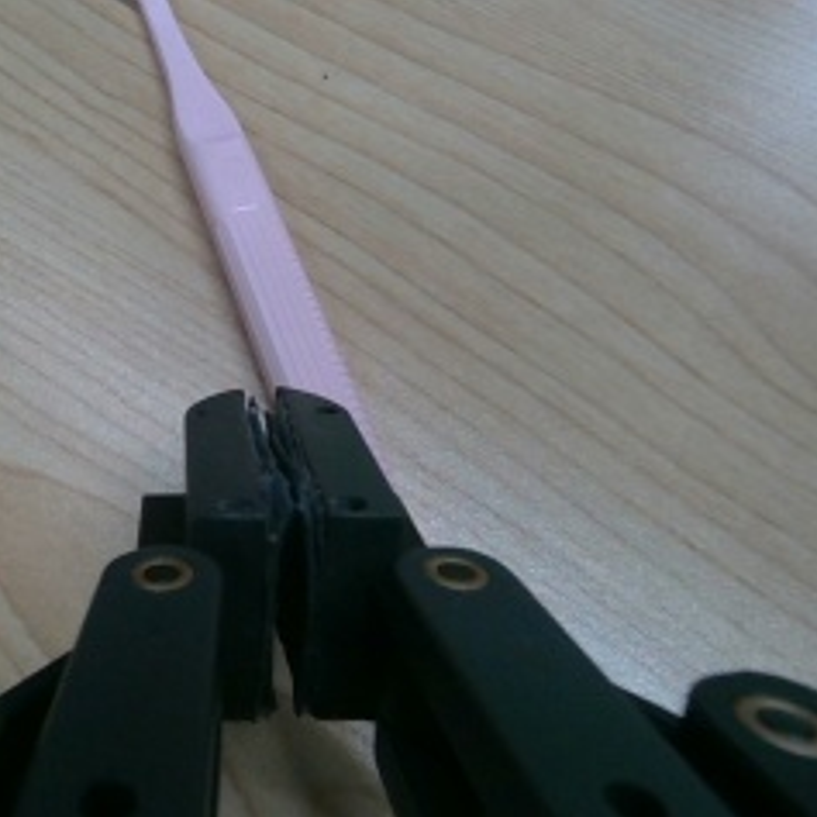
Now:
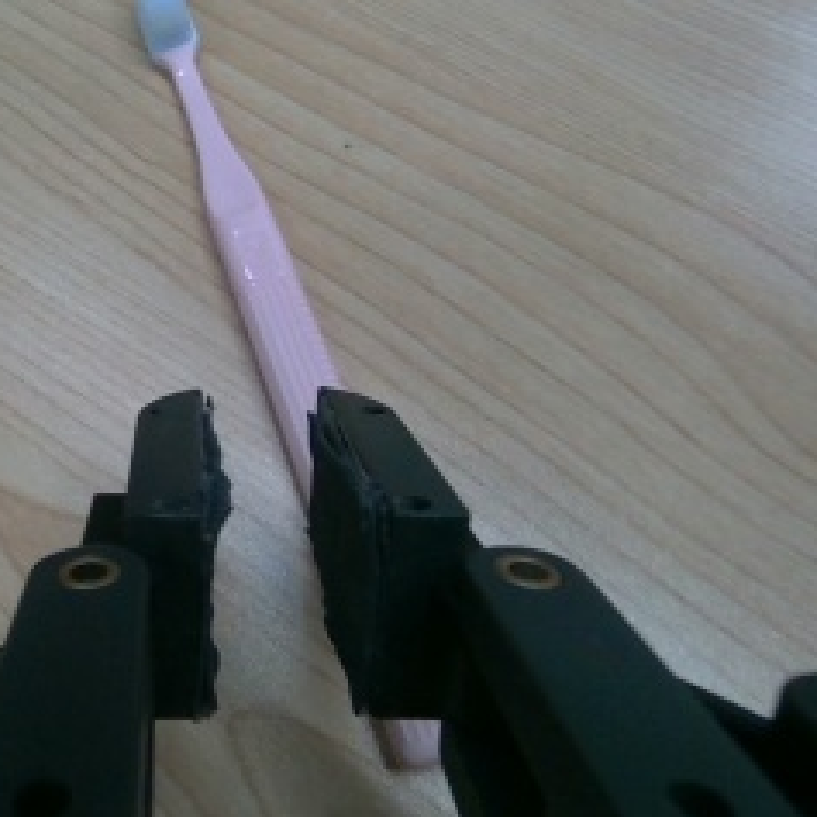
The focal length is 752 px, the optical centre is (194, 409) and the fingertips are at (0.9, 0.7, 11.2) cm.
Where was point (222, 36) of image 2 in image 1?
out of view
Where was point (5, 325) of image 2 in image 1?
out of view
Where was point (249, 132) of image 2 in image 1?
[220, 64]
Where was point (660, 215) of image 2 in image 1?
[660, 143]
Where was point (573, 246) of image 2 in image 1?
[569, 177]
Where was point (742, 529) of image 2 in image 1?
[757, 471]
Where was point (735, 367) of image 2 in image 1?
[745, 300]
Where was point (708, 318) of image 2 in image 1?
[714, 250]
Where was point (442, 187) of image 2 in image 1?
[428, 118]
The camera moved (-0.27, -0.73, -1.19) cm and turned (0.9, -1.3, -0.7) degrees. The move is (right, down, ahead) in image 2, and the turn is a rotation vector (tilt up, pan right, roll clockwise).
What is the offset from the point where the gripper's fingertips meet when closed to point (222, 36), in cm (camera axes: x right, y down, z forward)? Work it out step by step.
Match in image 1: out of view, so can't triangulate
Depth: about 18.9 cm
Right of the camera = (x - centre x) * depth / focal length = (222 - 194) * 18.9 / 752 = 0.7 cm
Down from the camera = (y - centre y) * depth / focal length = (36 - 409) * 18.9 / 752 = -9.4 cm
Offset = (right, down, depth) - fingertips = (0.7, -9.4, 18.9) - (0.9, 0.7, 11.2) = (-0.2, -10.1, 7.7) cm
Between the fingers? no
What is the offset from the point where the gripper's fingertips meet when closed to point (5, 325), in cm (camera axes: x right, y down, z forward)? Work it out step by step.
Match in image 1: out of view, so can't triangulate
Depth: about 15.4 cm
Right of the camera = (x - centre x) * depth / focal length = (5 - 194) * 15.4 / 752 = -3.9 cm
Down from the camera = (y - centre y) * depth / focal length = (325 - 409) * 15.4 / 752 = -1.7 cm
Offset = (right, down, depth) - fingertips = (-3.9, -1.7, 15.4) - (0.9, 0.7, 11.2) = (-4.8, -2.4, 4.2) cm
Between the fingers? no
